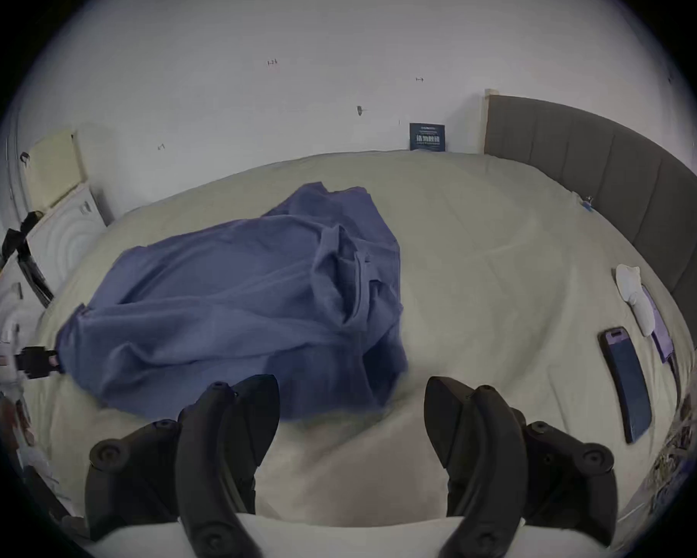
Compare the depth of point x=337, y=471 and point x=485, y=314; which is closer to the camera?
Answer:
Point x=337, y=471.
Which one's further back, point x=398, y=147 or point x=311, y=303?
Answer:
Point x=398, y=147.
Please report the distance between the lens and point x=410, y=334.
Answer:
178 millimeters.
